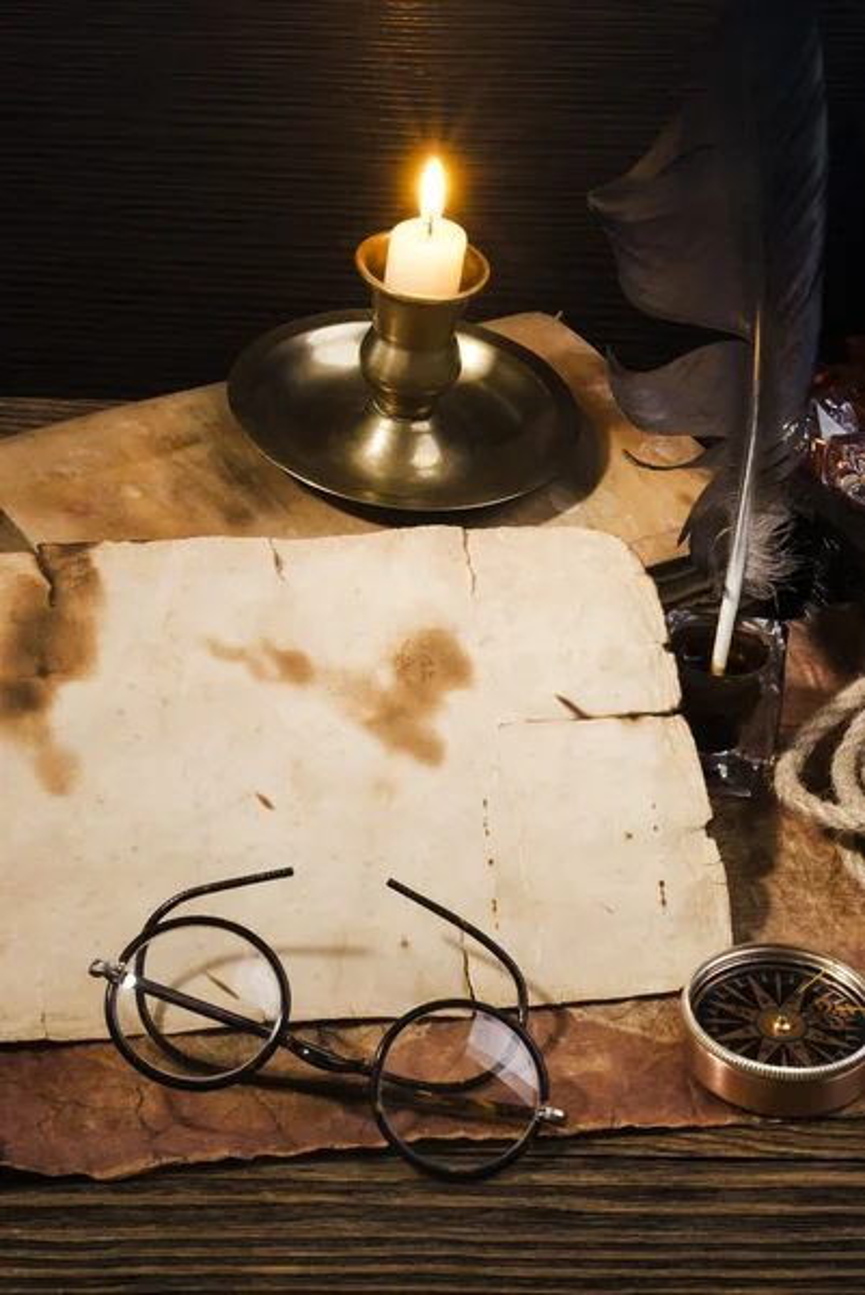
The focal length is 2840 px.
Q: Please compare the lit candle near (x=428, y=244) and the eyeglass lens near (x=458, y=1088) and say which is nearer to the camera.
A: The eyeglass lens
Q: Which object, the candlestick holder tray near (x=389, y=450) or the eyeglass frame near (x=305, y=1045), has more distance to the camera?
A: The candlestick holder tray
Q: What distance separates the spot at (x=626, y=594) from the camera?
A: 85.1 cm
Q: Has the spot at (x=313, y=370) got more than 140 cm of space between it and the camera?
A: No
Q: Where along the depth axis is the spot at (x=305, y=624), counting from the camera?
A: 84.2 cm
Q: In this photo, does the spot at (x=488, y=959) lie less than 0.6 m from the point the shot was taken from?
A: No
